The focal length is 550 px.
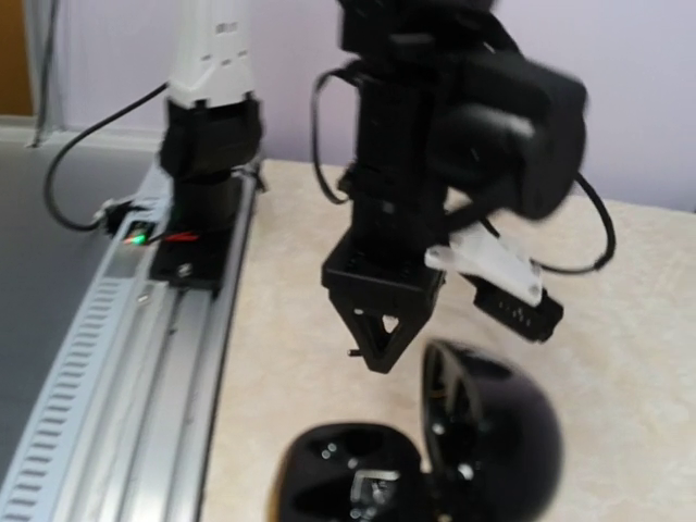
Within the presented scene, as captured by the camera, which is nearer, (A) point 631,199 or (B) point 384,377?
(B) point 384,377

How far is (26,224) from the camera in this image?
0.533m

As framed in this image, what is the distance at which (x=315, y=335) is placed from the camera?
0.469 meters

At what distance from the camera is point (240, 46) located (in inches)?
17.59

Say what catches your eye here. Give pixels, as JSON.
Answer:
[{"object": "open case", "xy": [358, 477]}]

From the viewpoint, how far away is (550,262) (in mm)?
613

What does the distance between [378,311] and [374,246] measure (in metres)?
0.038

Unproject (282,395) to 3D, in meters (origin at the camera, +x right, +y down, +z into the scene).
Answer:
(-0.046, 0.101, 0.413)

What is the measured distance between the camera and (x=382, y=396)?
16.78 inches

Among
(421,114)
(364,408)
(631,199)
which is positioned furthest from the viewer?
(631,199)

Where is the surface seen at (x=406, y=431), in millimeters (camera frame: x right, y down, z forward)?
(47, 126, 401)

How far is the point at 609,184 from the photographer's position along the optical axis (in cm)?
81.9

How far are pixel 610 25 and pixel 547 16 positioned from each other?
3.69 inches

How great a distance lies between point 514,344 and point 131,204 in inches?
16.79

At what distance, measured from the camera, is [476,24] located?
0.896ft

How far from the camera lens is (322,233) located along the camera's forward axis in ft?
1.957

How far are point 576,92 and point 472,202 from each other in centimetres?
6.9

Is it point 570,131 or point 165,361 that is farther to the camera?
point 165,361
